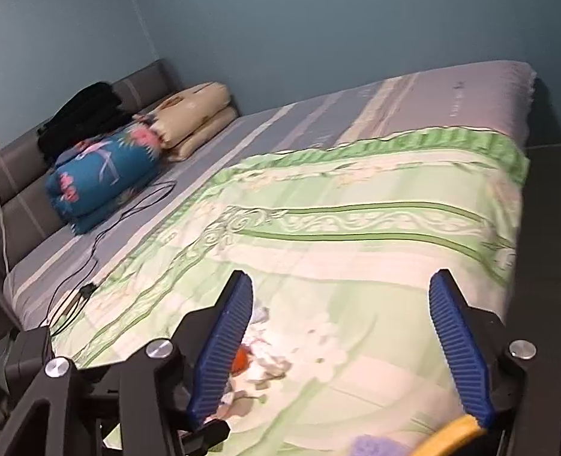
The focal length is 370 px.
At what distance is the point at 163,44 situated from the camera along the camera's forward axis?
96.76 inches

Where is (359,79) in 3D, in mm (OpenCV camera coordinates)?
(398, -774, 1786)

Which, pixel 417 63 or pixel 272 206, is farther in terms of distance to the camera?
pixel 417 63

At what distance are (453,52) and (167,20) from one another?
1974 millimetres

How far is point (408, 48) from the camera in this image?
152.1 centimetres

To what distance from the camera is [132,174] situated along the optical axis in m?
1.783

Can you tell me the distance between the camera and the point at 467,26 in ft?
4.222

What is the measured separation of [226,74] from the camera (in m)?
2.286

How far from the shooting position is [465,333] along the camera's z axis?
8.8 cm

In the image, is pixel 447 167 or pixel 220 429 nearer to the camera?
pixel 220 429

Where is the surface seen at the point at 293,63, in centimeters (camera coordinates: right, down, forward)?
(5.2, -92.3, 194.7)

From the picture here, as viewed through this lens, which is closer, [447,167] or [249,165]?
[447,167]

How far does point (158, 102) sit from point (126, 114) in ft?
2.309

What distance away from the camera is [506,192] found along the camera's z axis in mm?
622

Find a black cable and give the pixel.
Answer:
(89,289)

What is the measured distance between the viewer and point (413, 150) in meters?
0.801

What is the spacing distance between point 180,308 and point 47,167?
5.791 feet

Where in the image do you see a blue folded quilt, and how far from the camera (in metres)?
[103,176], 1.649 metres

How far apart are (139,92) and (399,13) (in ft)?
6.053
